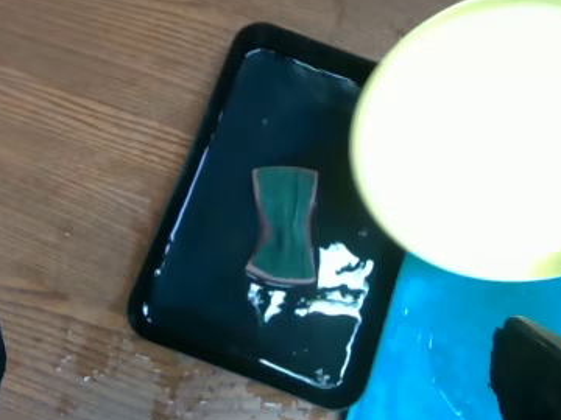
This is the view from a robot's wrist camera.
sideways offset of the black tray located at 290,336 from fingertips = 3.2 centimetres to the right
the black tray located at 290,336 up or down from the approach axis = down
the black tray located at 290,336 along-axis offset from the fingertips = 23.1 centimetres
